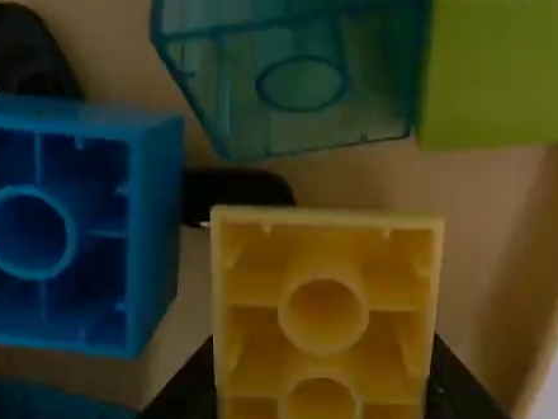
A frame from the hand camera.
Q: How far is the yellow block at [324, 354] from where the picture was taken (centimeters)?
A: Roughly 7.2 cm.
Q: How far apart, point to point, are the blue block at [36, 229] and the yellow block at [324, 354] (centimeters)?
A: roughly 4.6 cm
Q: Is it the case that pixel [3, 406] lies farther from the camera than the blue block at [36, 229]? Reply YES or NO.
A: YES
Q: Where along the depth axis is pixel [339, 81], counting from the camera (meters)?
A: 0.068 m from the camera.
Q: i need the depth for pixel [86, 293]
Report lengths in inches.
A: Roughly 3.1 in from the viewpoint.
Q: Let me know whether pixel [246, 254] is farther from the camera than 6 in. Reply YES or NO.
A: NO
